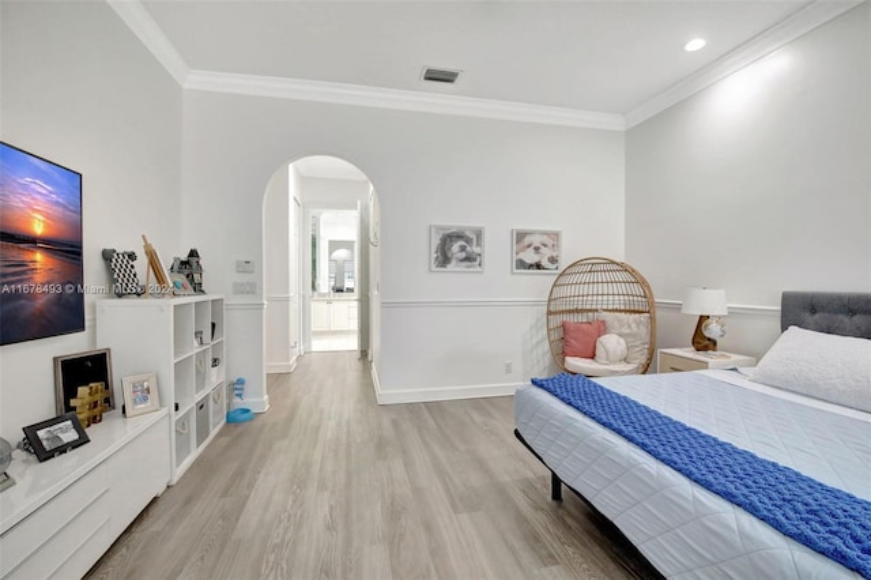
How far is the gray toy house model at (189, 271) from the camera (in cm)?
280.7
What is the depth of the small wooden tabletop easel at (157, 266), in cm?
226.8
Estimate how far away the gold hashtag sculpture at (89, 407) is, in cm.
174.4
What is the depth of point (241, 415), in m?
2.957
